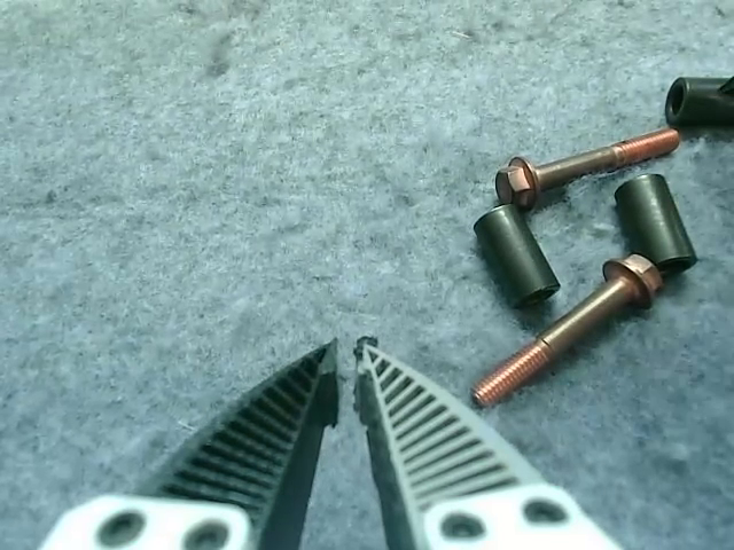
Q: camera to point (272,399) longer than camera to point (717,311)? Return a boolean.
A: false
Q: Who's farther from the camera here, point (407,502) or point (239,175)?
A: point (239,175)
Q: how much further back is point (399,56) compared to point (85,379)
A: roughly 51mm
Q: Is point (479,197) out past 320mm from the camera? Return a boolean.
A: false
